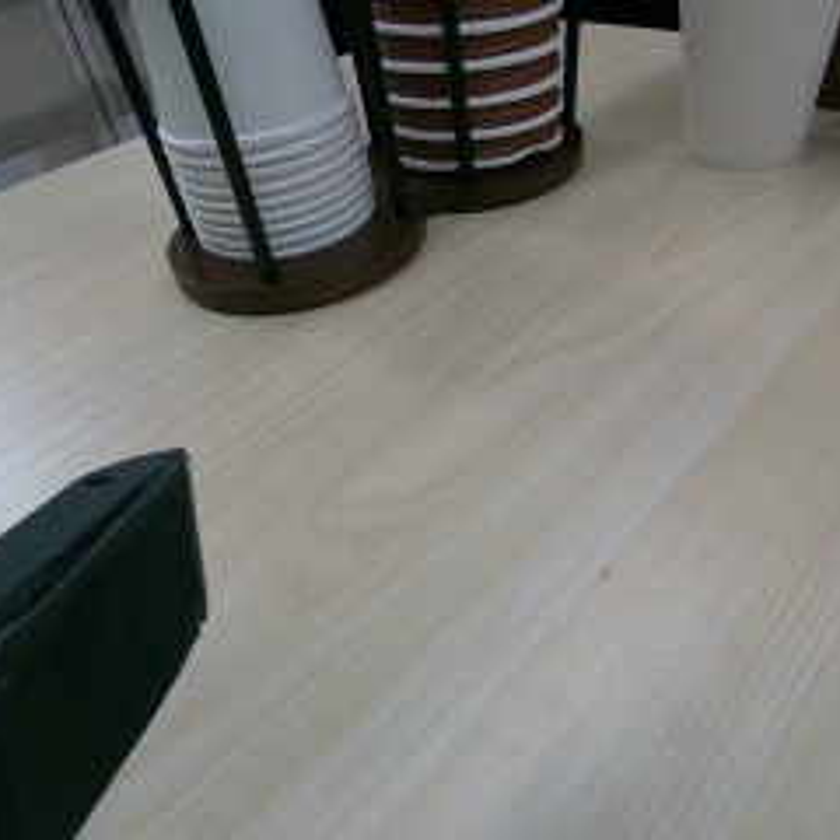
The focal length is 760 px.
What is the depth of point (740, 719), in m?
0.153
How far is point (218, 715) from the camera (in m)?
0.163
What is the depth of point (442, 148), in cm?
32.7
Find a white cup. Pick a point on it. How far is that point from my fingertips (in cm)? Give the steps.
Where the fingertips would meet: at (561, 471), depth ≈ 11.4 cm
White cup: at (757, 43), depth ≈ 30.7 cm
Ahead = object depth − fingertip depth = 30.7 − 11.4 = 19.3 cm
Right of the fingertips ≈ 9.6 cm
Down from the fingertips ≈ -16.1 cm
Straight-line distance = √(ahead² + right² + down²) = √(19.3² + 9.6² + (-16.1)²) = 26.9 cm
